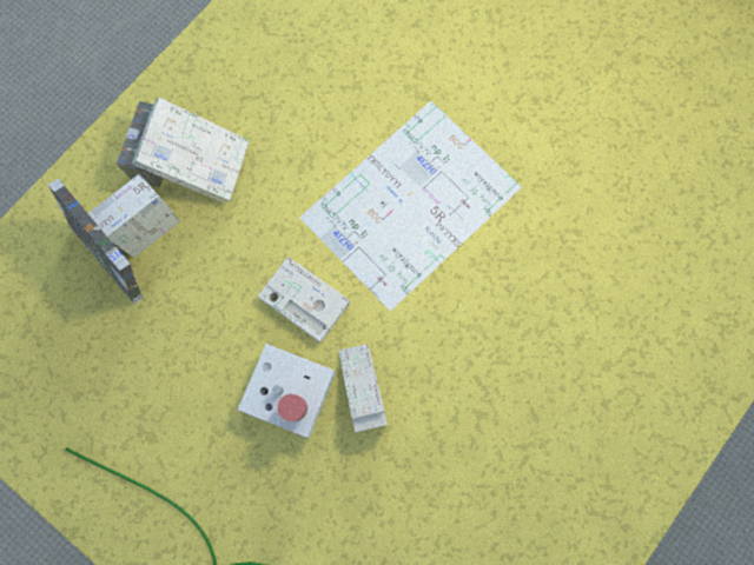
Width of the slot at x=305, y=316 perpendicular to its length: 17 millimetres
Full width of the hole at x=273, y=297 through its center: 15 millimetres
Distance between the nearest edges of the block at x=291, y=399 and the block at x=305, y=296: 34 millimetres
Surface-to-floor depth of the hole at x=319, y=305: 9 millimetres
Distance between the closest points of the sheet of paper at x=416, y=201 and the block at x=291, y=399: 128 millimetres
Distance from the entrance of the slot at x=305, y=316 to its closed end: 10 millimetres
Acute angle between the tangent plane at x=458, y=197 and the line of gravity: 90 degrees
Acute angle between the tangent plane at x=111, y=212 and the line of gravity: 90 degrees
